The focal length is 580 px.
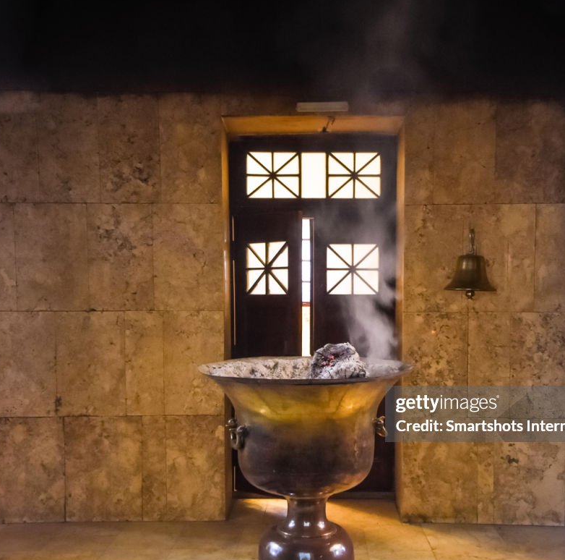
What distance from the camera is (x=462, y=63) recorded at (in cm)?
502

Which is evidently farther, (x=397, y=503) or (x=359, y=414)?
(x=397, y=503)

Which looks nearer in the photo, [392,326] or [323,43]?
[323,43]

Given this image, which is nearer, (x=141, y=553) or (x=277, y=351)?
(x=141, y=553)

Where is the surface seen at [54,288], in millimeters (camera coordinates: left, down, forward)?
(2058, 78, 5396)

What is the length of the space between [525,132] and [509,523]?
3514 millimetres

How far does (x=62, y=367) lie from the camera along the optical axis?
17.7 ft

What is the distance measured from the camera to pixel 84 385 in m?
5.40

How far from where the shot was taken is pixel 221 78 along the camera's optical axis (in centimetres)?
518

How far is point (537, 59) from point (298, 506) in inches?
164

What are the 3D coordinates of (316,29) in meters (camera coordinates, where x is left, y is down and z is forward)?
(-0.28, -2.05, 4.82)

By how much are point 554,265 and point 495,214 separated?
702mm

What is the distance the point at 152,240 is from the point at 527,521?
425 centimetres

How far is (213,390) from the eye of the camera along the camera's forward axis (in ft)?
17.5

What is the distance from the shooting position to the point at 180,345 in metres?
5.36

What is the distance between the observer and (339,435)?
3.12 metres

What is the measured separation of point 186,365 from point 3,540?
2073 millimetres

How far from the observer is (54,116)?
5368 mm

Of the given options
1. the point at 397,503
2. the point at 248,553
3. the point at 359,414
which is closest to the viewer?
the point at 359,414

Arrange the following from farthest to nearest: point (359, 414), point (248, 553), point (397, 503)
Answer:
point (397, 503)
point (248, 553)
point (359, 414)

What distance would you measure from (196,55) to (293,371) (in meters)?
2.98

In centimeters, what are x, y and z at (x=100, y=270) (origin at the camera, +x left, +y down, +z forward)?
(165, -8, 539)

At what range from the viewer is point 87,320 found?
5382mm
